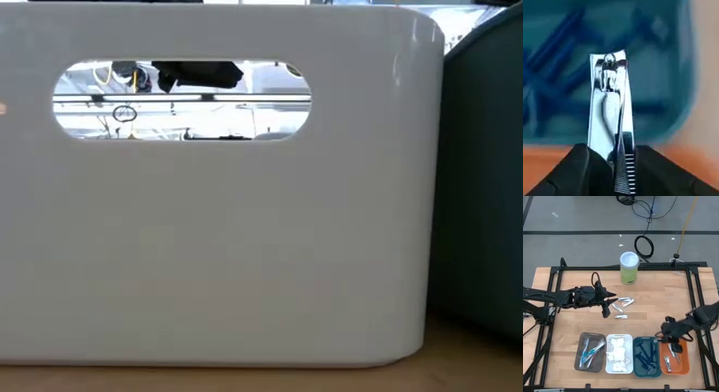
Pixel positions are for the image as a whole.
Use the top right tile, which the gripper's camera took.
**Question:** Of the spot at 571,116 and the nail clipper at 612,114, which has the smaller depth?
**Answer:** the nail clipper at 612,114

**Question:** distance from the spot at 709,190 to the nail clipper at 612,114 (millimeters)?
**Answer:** about 40 millimeters

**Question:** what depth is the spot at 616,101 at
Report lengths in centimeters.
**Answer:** about 10.0 centimeters

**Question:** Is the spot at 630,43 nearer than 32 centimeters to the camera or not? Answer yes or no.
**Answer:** yes

